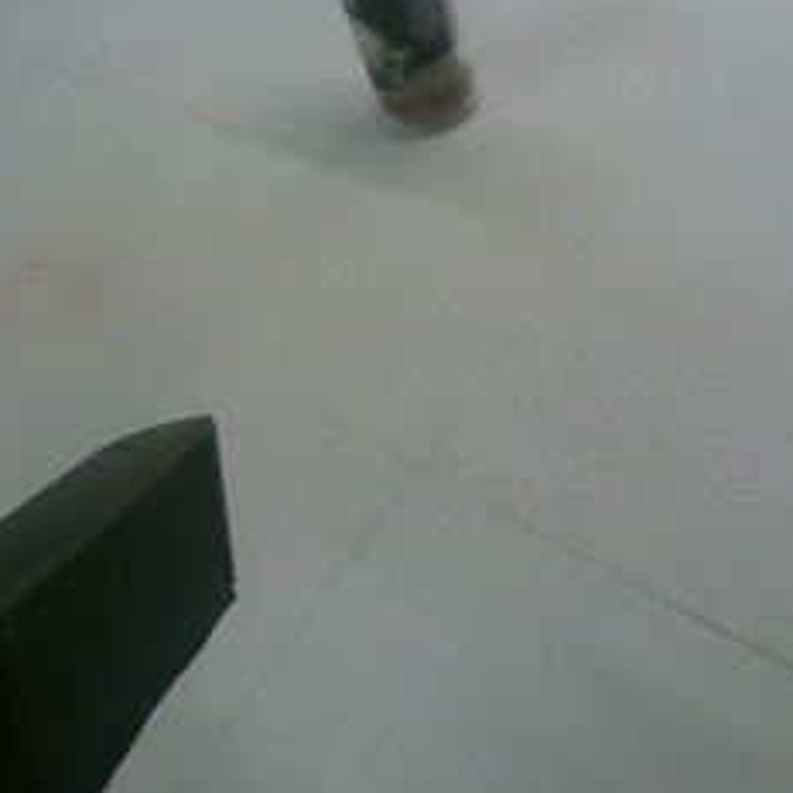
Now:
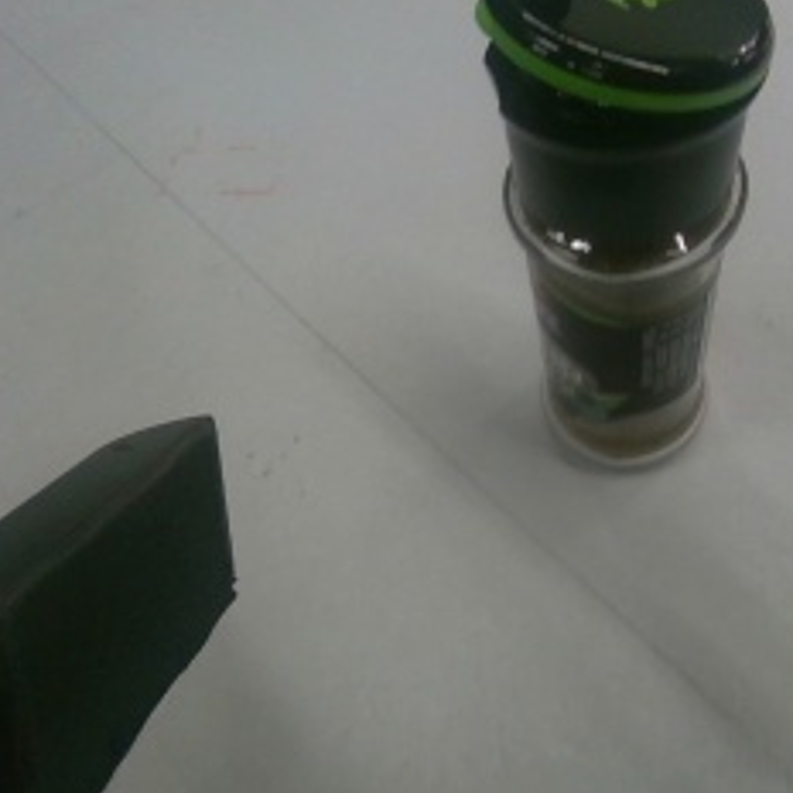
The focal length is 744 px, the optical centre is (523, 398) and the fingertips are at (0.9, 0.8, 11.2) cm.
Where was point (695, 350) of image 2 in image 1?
[440, 8]
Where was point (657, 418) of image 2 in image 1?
[438, 73]
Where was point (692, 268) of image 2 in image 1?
out of view
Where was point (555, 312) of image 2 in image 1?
out of view
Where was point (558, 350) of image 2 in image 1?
[361, 26]
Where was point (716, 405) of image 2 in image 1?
[486, 87]
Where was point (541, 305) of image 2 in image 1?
out of view
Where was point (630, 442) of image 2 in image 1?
[428, 101]
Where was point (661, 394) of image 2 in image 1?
[431, 47]
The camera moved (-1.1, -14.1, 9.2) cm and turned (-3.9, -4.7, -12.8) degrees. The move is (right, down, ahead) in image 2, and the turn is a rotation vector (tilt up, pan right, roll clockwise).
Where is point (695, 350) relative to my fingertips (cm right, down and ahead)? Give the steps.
In image 1: (440, 8)
Lens distortion: small
Without the rotation = (440, 8) rotated by (3.9, 4.7, 12.8) degrees = (596, -61)
Shift in y = -61 − 350 = -411 px
Pixels from centre = -61 − 398 = -459 px
Depth = (focal length × move down − pixels from centre × move ahead) / shift = (744 × (-14.1) − (-459) × 9.2) / (-411) = (-10490.4 − (-4222.8)) / (-411) = -6267.6 / (-411) = 15.2 cm
Right of the camera = (x − centre x) × depth / focal length = (695 − 523) × 15.2 / 744 = 3.5 cm
Down from the camera = (y − centre y) × depth / focal length = (350 − 398) × 15.2 / 744 = -1.0 cm
Offset = (right, down, depth) − fingertips = (3.5, -1.0, 15.2) − (0.9, 0.8, 11.2) = (2.6, -1.8, 4.0) cm
Between the fingers? no
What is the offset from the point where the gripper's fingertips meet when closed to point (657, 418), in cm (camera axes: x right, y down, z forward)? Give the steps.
In image 1: (438, 73)
Lens distortion: small
Without the rotation = (438, 73) rotated by (3.9, 4.7, 12.8) degrees = (579, 7)
Shift in y = 7 − 418 = -411 px
Pixels from centre = 7 − 398 = -391 px
Depth = (focal length × move down − pixels from centre × move ahead) / shift = (744 × (-14.1) − (-391) × 9.2) / (-411) = (-10490.4 − (-3597.2)) / (-411) = -6893.2 / (-411) = 16.8 cm
Right of the camera = (x − centre x) × depth / focal length = (657 − 523) × 16.8 / 744 = 3.0 cm
Down from the camera = (y − centre y) × depth / focal length = (418 − 398) × 16.8 / 744 = 0.5 cm
Offset = (right, down, depth) − fingertips = (3.0, 0.5, 16.8) − (0.9, 0.8, 11.2) = (2.1, -0.3, 5.6) cm
Between the fingers? no
